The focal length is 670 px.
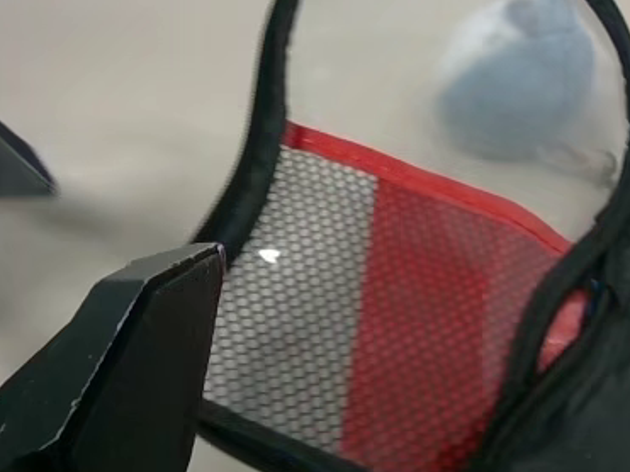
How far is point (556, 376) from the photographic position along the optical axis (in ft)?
0.643

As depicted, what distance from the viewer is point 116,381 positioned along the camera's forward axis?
2.69 inches

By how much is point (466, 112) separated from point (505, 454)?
0.146 meters

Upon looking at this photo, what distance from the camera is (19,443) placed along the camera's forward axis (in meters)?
0.061

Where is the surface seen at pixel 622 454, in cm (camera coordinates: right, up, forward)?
(8.2, -5.8, 17.7)

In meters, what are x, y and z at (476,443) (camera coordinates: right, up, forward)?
(0.045, -0.058, 0.188)

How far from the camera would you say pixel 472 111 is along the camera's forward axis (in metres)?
0.275

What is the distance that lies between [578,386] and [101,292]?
0.158m

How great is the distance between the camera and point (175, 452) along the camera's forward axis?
0.083m

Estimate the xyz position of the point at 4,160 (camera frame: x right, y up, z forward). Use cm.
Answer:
(-10.3, 2.6, 23.0)

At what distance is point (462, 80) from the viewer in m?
0.277

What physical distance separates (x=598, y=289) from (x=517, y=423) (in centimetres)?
5.9

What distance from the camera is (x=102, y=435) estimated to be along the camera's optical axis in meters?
0.066

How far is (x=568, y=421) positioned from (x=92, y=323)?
0.502 ft

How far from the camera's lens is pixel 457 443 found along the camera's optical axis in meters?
0.188

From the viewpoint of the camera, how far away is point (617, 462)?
175 millimetres

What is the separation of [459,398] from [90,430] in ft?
0.481

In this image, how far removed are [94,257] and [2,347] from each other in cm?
5.0
